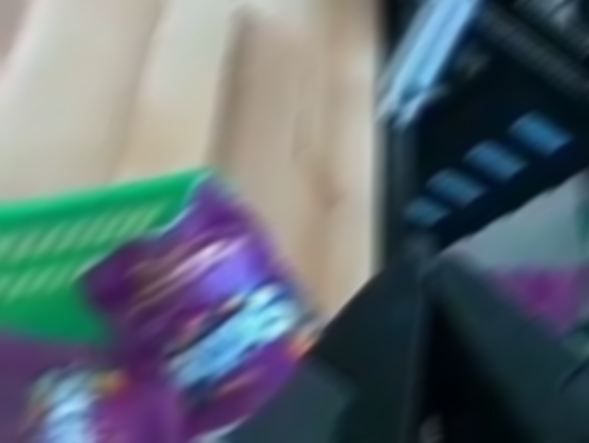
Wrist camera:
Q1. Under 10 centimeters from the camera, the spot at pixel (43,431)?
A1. No

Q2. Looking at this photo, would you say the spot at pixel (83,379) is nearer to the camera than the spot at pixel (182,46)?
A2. Yes

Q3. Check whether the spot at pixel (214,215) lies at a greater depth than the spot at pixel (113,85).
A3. No

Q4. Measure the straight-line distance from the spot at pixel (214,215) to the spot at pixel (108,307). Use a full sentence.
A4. The actual distance between the spot at pixel (214,215) and the spot at pixel (108,307) is close to 4.3 centimeters.

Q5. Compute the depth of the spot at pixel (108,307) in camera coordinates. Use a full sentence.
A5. The range from the camera to the spot at pixel (108,307) is 25.3 centimeters.

